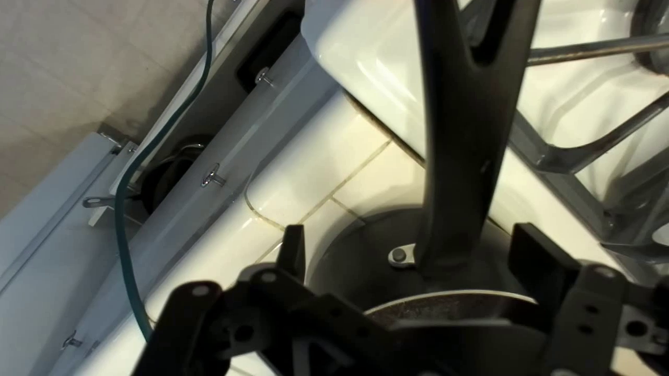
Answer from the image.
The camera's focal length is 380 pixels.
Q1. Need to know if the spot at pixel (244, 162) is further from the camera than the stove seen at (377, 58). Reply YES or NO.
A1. YES

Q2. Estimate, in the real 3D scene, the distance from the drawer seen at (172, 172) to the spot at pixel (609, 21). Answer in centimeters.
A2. 88.7 cm

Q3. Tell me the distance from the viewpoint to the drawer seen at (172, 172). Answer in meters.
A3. 0.921 m

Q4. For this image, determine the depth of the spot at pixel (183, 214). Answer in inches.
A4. 20.2 in

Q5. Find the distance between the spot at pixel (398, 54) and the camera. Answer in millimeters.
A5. 216 mm

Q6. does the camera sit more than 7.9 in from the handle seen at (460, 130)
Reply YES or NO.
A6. NO

